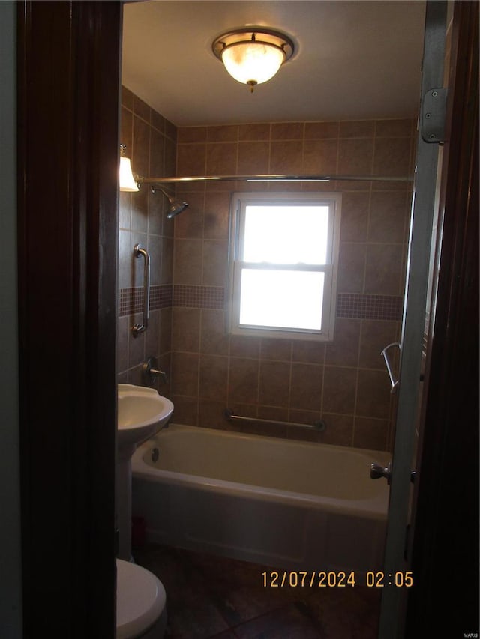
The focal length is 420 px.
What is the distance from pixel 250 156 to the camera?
2.77 m

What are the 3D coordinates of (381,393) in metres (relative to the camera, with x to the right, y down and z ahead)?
(0.91, 0.48, 2.71)

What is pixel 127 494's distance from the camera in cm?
193

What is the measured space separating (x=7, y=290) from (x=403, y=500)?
75cm

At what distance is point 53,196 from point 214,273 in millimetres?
2261

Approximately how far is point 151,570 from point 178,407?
1128 mm

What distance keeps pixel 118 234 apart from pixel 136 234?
5.63 ft

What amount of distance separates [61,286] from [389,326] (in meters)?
2.34

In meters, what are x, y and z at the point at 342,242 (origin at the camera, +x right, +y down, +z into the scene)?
(0.66, -0.50, 2.69)

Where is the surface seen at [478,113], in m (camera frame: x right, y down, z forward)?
(0.32, -0.28, 0.56)

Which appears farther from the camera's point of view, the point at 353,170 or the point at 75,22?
the point at 353,170

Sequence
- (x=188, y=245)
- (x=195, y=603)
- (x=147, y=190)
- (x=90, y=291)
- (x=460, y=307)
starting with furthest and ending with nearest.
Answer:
(x=188, y=245)
(x=147, y=190)
(x=195, y=603)
(x=90, y=291)
(x=460, y=307)

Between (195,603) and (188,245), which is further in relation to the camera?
(188,245)

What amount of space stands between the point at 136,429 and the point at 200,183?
1.83 meters

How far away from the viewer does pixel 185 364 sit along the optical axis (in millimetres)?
3029

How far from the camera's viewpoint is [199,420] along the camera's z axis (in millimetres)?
3043

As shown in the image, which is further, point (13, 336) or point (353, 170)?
point (353, 170)

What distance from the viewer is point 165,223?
110 inches

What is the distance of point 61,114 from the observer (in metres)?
0.67

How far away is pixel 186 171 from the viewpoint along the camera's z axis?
2895 mm

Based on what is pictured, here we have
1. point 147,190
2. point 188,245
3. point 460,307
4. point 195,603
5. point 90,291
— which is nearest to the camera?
point 460,307

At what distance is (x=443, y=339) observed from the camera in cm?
60

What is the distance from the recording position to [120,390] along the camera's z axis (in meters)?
2.10
